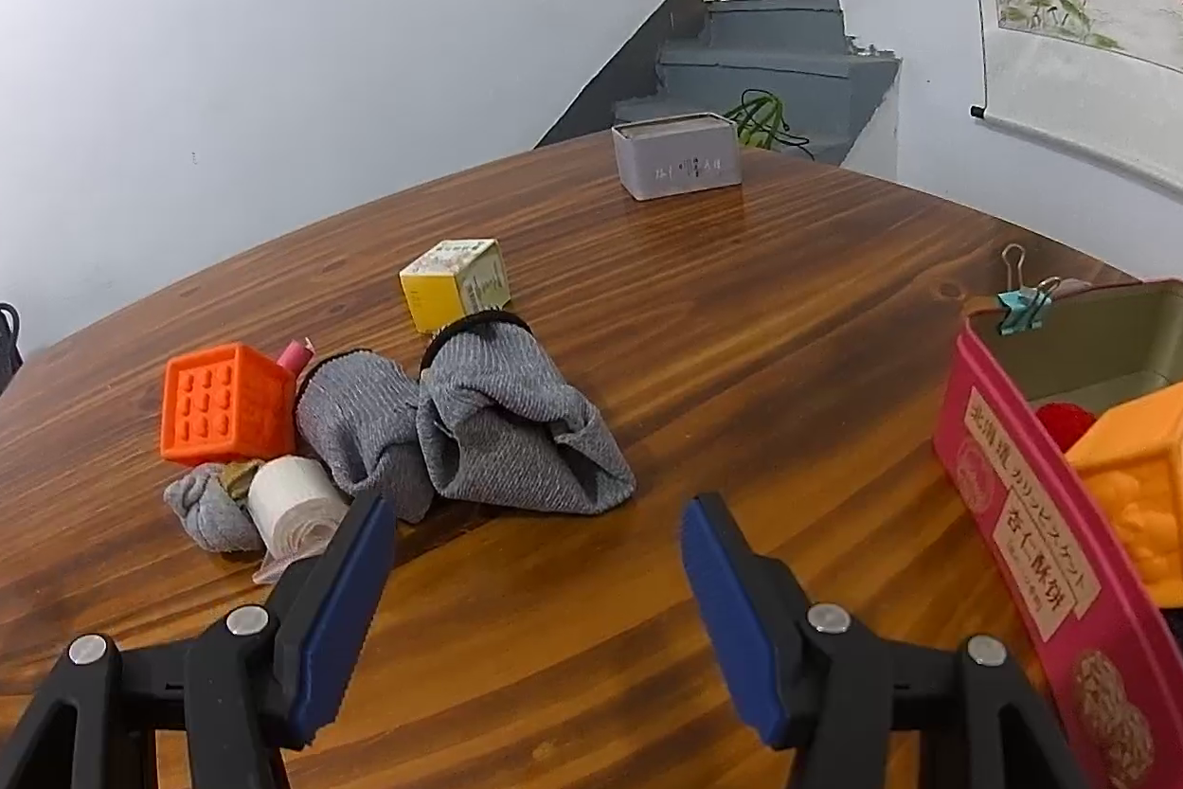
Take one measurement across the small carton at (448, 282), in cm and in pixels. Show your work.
Real span: about 6.8 cm
Edges: (404, 301), (503, 261)
Span in pixels = sqrt((503 - 404)^2 + (301 - 261)^2) = 107 px
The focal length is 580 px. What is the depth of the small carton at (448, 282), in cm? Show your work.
Depth = focal length * real span / span in pixels = 580 * 6.8 / 107 = 36.9 cm
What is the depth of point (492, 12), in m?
1.649
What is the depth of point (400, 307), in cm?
42.1
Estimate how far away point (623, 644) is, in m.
0.167
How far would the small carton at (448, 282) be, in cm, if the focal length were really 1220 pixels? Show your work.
Depth = focal length * real span / span in pixels = 1220 * 6.8 / 107 = 77.5 cm
